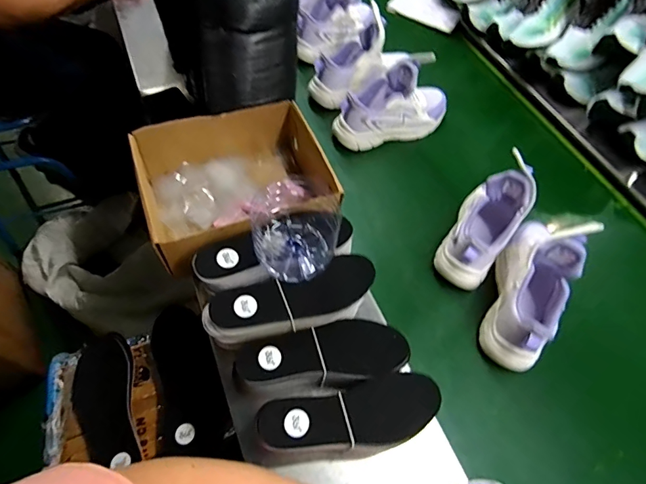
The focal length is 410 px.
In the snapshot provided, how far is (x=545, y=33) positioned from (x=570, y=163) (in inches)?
11.31

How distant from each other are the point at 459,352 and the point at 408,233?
0.219 m

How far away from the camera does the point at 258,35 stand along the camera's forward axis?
2.108ft

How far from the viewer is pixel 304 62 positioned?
37.50 inches

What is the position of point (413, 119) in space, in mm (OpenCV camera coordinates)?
(179, -243, 810)

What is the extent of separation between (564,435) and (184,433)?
529mm

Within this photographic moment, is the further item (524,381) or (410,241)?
(410,241)

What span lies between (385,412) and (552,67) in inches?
33.34

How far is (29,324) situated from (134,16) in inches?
39.38

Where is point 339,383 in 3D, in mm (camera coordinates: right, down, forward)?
(20, 173, 502)

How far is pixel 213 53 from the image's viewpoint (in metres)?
0.631

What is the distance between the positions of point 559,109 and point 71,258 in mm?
1470

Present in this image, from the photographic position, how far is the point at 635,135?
2.594 ft

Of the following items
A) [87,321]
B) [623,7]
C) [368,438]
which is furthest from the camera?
[87,321]

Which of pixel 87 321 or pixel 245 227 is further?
pixel 87 321

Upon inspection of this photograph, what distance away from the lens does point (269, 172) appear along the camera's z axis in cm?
74.1

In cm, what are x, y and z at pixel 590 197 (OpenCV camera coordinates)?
(55.5, -9.2, 85.4)

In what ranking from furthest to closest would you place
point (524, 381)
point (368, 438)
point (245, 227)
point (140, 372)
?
point (140, 372)
point (524, 381)
point (245, 227)
point (368, 438)

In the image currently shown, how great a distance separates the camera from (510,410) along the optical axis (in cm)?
57.3

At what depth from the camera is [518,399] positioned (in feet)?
1.919

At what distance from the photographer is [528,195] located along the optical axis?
61.8cm

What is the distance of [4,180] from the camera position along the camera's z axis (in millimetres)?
1484

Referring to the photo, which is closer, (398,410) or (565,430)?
(398,410)
